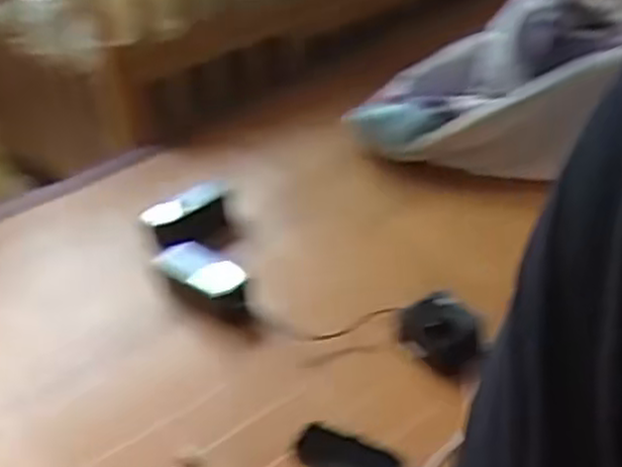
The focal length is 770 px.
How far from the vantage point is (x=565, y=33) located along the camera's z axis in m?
1.210

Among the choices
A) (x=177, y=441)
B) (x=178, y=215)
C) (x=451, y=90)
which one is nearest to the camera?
(x=177, y=441)

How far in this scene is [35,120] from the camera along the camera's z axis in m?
1.513

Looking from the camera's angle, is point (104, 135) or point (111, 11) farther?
point (104, 135)

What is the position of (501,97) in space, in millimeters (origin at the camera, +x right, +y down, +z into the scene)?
(278, -196, 1167)

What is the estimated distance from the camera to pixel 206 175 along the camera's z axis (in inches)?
52.76

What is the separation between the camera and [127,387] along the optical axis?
2.689 ft

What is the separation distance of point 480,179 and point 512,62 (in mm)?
192

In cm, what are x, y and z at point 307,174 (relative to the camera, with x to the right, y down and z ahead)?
(-0.6, -8.9, 121.4)

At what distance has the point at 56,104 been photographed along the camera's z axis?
1.449 m

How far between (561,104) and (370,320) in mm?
510

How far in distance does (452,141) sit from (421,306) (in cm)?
37.8

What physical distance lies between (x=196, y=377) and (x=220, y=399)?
0.127ft

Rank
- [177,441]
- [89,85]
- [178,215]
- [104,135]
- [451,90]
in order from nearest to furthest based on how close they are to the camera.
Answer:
[177,441]
[178,215]
[451,90]
[89,85]
[104,135]

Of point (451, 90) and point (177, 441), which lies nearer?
point (177, 441)

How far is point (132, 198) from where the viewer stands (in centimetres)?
136.2

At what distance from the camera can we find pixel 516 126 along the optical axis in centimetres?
115.7

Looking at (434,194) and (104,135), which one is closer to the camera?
(434,194)

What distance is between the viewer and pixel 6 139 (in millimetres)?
1603

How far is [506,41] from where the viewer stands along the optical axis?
123.9 cm

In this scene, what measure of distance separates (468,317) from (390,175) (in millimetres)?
335

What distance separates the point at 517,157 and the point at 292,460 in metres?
0.613

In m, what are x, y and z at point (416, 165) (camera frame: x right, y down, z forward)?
(0.153, -0.097, 1.148)
